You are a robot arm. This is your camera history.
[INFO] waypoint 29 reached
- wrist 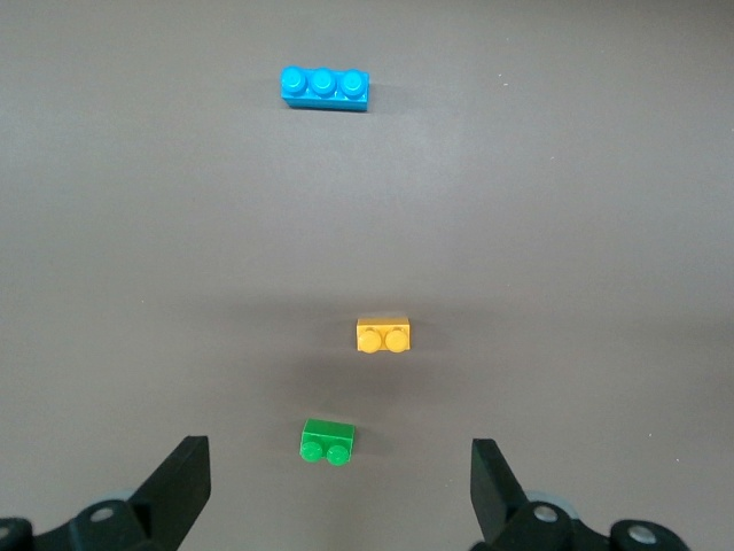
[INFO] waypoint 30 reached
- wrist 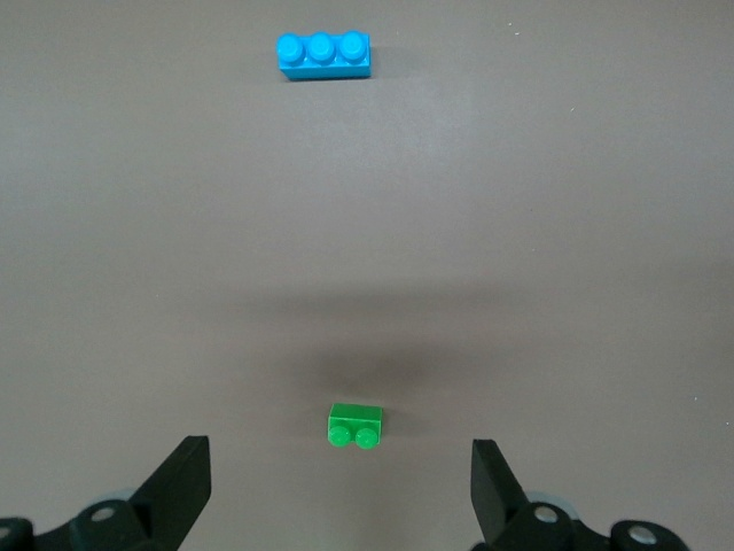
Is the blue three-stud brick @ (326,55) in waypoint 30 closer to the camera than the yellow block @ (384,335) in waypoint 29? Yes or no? yes
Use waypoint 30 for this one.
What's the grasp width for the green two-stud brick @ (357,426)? 61 mm
